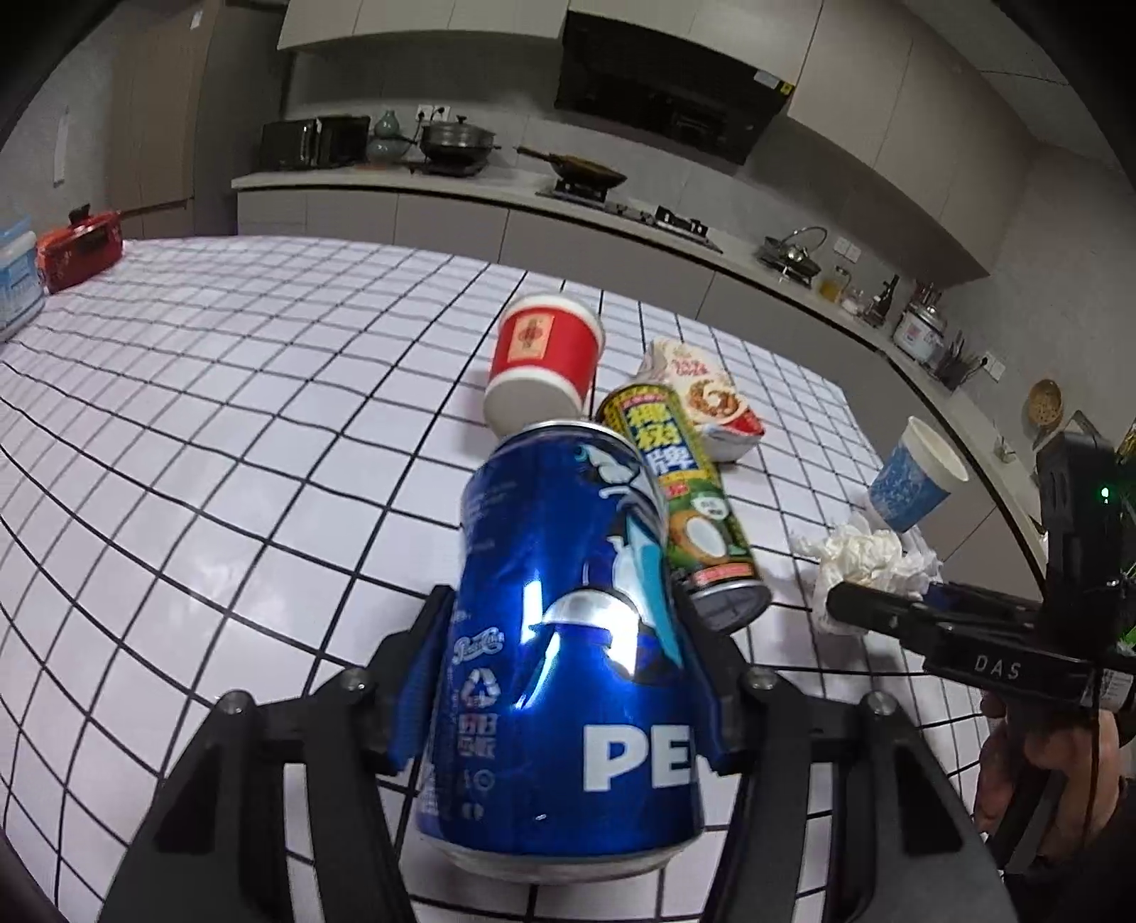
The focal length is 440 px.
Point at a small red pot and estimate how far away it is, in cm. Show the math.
Position in the image: (550, 341)
Endpoints: (494, 357), (592, 379)
Size in pixels = √((592 - 494)² + (379 - 357)²) = 100 px
Real size ≈ 5.5 cm
Depth = focal length × real size / size in pixels = 440 × 5.5 / 100 = 24.2 cm
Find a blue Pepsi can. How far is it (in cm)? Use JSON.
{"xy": [561, 770], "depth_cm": 6.1}
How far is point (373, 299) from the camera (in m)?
0.342
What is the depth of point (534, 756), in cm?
6.3
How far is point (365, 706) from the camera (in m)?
0.069
